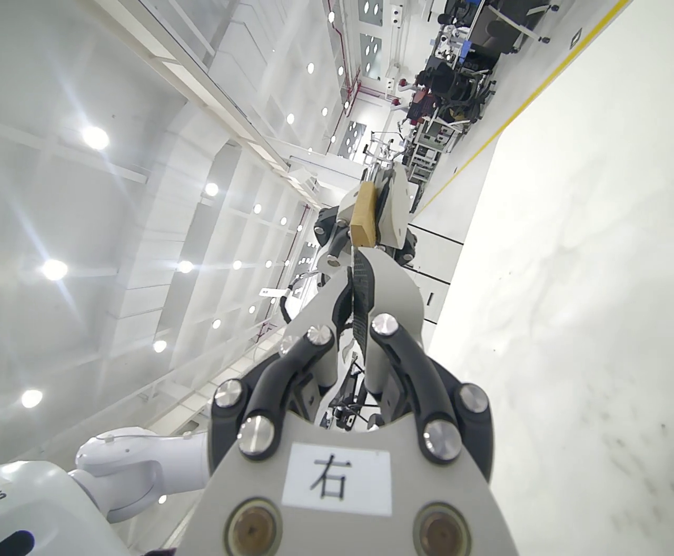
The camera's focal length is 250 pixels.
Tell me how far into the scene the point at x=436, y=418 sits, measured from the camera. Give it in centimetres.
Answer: Its depth is about 6.1 cm.
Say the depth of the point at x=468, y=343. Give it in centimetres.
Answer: Estimated at 41.1 cm.
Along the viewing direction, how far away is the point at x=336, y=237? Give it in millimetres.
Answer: The depth is 197 mm.
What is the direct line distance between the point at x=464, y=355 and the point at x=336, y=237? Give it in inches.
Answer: Roughly 13.6 in.
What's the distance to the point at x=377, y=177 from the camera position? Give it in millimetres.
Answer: Around 155 mm.
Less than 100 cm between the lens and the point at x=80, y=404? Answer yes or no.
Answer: No.
